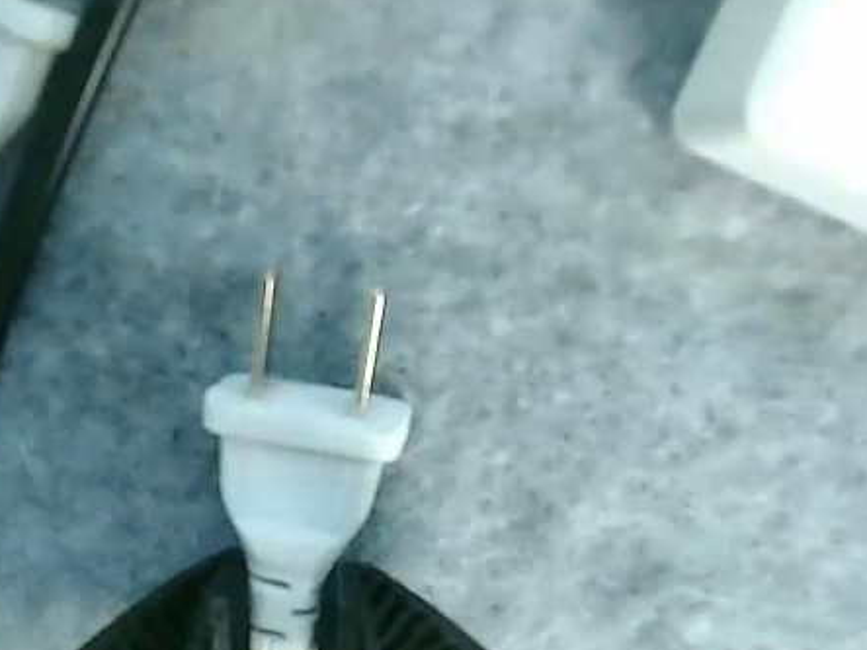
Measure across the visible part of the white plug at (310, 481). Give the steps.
True size ≈ 2.0 cm
Endpoints: (221, 444), (371, 506)
Size in pixels = √((371 - 221)² + (506 - 444)²) = 162 px
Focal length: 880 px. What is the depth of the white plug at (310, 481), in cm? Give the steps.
Depth = focal length · true size / size in pixels = 880 · 2.0 / 162 = 10.9 cm
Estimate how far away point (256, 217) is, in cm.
10.7
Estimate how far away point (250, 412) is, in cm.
10.4
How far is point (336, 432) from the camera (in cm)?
10.2
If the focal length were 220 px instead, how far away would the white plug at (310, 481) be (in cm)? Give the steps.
Depth = focal length · true size / size in pixels = 220 · 2.0 / 162 = 2.7 cm
